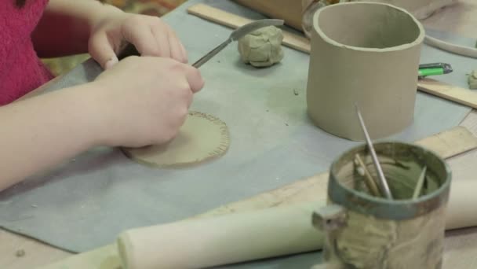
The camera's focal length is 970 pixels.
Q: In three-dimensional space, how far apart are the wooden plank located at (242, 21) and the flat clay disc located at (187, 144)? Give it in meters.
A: 0.262 meters
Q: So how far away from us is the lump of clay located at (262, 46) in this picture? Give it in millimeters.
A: 967 millimeters
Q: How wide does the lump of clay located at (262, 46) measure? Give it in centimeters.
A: 4.6 centimeters
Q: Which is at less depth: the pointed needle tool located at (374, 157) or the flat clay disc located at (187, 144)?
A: The pointed needle tool
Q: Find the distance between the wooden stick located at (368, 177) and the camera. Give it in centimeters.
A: 67.6 centimeters
